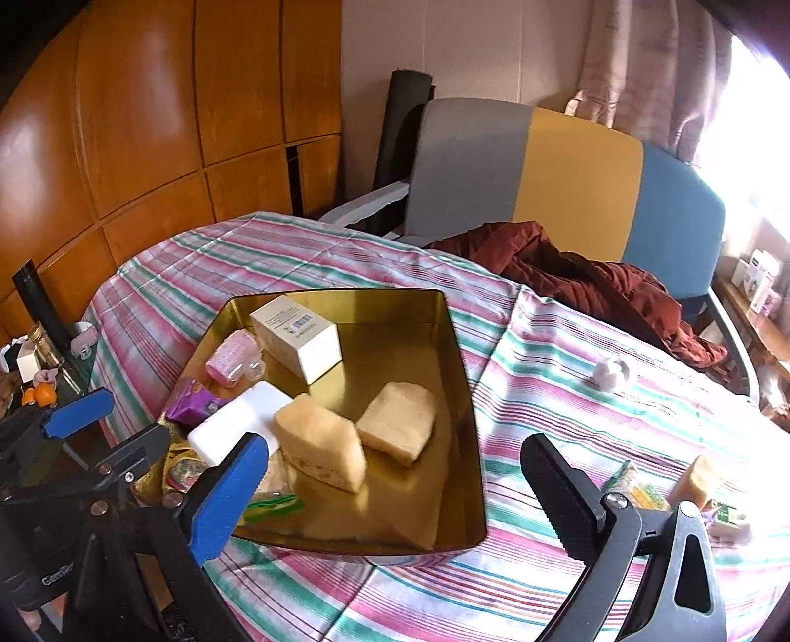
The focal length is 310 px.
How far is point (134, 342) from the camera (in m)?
0.363
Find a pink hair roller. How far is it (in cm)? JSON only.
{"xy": [232, 356], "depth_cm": 30.3}
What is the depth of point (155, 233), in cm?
65.3
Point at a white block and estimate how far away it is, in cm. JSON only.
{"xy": [232, 427], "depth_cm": 21.5}
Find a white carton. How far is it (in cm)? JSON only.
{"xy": [296, 336], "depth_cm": 29.3}
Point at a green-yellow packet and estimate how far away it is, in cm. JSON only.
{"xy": [637, 487], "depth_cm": 19.5}
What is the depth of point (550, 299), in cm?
44.9
